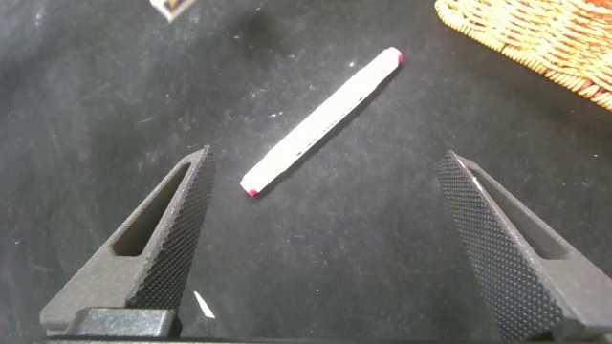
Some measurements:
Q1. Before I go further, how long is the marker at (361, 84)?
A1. 150 mm

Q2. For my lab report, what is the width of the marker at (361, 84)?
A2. 17 mm

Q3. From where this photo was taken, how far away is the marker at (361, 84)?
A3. 223 mm

